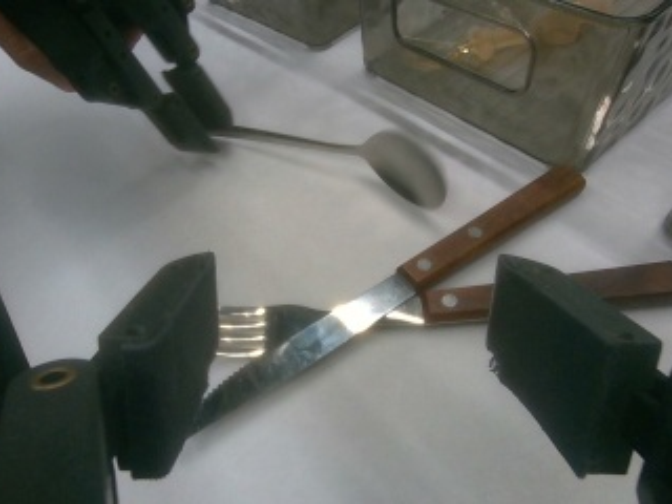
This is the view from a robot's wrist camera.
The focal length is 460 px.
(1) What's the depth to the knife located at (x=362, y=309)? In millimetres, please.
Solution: Somewhere near 188 millimetres.
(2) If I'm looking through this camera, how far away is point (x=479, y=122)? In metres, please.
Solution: Estimated at 0.244 metres.
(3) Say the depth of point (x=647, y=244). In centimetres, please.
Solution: That's 19.8 centimetres.
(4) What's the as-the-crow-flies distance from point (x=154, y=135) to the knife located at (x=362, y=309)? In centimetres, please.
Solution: It's about 18.6 centimetres.
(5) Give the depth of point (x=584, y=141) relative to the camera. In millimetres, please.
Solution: That's 208 millimetres.
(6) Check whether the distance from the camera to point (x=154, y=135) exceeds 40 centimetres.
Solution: No
